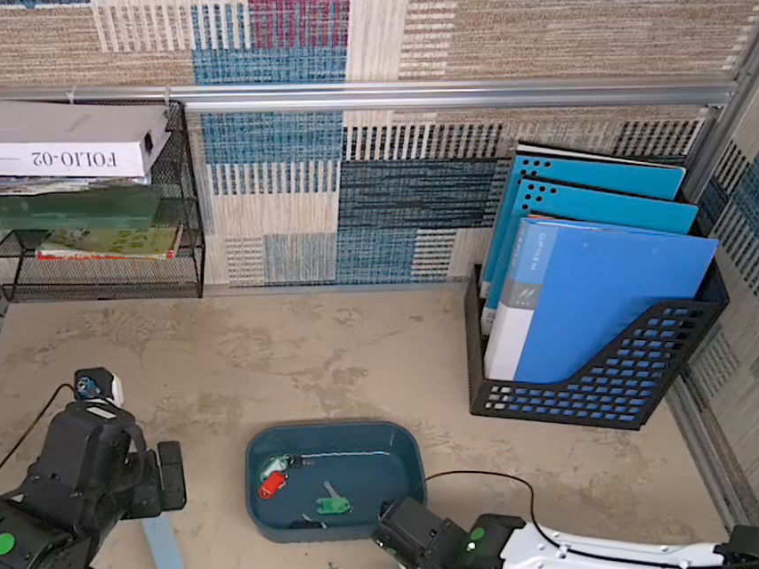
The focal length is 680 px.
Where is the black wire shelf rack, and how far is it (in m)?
(43, 238), 1.020 m
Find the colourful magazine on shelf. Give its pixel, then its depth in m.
(117, 241), 1.022 m
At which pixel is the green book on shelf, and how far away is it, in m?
(127, 206), 1.046 m
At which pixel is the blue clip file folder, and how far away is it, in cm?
(576, 288), 89.1 cm
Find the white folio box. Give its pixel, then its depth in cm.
(67, 136), 83.0 cm
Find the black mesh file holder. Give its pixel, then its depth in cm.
(618, 388), 97.4 cm
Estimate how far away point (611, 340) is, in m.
0.91
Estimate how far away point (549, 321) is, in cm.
93.6
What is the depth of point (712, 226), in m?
1.05
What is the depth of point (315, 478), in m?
0.99
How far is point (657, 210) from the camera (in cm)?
91.4
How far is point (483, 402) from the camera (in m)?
1.04
